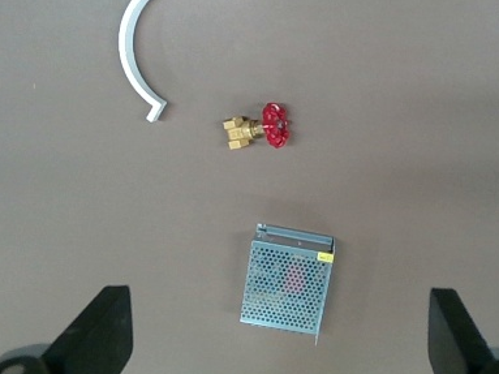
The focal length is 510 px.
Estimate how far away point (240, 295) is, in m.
0.653
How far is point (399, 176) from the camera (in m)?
0.614
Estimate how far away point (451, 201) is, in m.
0.618
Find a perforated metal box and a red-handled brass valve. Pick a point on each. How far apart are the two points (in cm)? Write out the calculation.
Perforated metal box: at (291, 262), depth ≈ 60.5 cm
Red-handled brass valve: at (242, 129), depth ≈ 58.7 cm
Difference in the image plane ≈ 16.9 cm
Depth difference = 60.5 − 58.7 = 1.8 cm
Total distance = √(difference in the image plane² + depth difference²) = √(16.9² + 1.8²) = 17.0 cm
